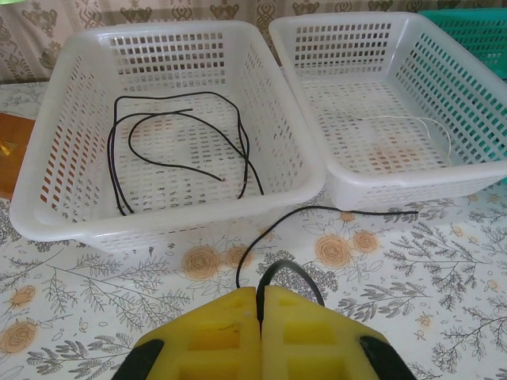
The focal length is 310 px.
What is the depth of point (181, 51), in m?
0.470
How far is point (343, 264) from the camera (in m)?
0.339
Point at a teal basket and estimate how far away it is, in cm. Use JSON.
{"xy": [479, 29], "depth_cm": 55.5}
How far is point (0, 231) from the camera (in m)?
0.344
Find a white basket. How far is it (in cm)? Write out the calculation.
Pixel: (64, 195)
Opposite edges: (27, 149), (301, 115)
Size in pixels = sqrt((301 - 27)^2 + (149 - 115)^2) = 276 px
True size ≈ 26.5 cm
Distance = focal length * true size / size in pixels = 310 * 26.5 / 276 = 29.8 cm
